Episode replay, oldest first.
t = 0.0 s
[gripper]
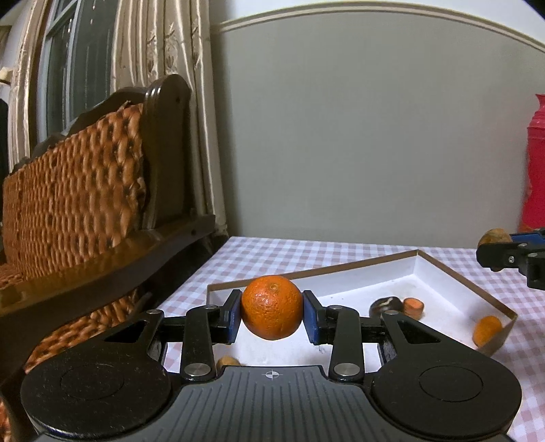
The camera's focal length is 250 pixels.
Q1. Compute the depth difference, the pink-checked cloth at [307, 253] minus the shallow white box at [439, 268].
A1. ~17.6 cm

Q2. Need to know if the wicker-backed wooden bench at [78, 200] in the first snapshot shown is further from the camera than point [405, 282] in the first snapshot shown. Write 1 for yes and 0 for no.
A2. 1

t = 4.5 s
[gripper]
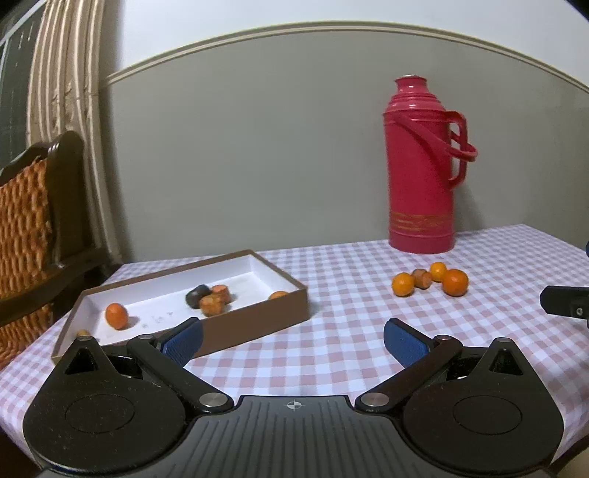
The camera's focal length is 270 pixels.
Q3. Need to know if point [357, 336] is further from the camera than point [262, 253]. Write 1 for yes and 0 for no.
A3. 0

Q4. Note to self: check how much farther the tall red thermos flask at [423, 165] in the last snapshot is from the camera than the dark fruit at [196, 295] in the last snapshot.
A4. ~8.0 cm

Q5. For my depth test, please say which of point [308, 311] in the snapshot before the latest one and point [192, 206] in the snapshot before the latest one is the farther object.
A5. point [192, 206] in the snapshot before the latest one

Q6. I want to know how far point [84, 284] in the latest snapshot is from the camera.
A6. ~52.9 cm

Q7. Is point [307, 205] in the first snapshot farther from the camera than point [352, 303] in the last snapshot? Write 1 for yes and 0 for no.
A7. 1

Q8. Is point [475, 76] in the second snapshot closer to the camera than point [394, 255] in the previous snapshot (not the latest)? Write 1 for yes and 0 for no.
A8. 0

